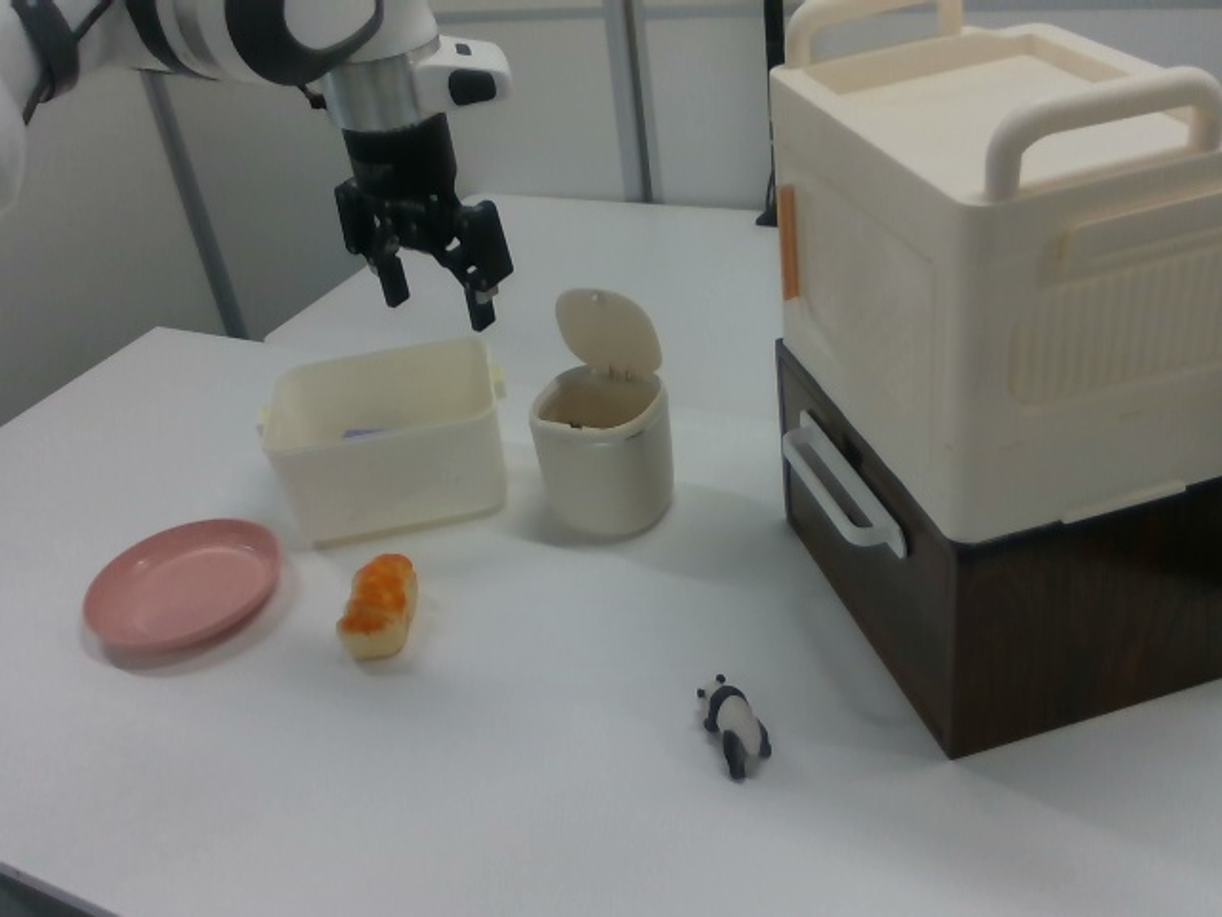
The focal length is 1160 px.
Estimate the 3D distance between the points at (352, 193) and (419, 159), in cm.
10.0
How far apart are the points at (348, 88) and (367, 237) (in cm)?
17.1
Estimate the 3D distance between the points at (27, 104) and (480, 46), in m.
0.30
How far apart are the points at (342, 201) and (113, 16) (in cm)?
22.3
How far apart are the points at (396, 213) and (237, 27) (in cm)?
22.1
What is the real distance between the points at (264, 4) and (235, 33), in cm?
2.4
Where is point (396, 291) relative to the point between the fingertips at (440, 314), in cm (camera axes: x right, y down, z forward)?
-3.8, -2.0, 1.3
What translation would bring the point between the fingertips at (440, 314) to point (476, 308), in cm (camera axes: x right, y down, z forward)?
3.4, 0.1, -4.2
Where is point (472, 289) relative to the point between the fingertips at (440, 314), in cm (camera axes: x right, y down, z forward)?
3.3, -1.1, -5.8
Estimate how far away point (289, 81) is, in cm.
70.2
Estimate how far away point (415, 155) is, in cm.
81.2
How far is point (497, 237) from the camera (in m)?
0.85
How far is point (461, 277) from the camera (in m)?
0.87
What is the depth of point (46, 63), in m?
0.68
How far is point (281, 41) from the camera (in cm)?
67.5
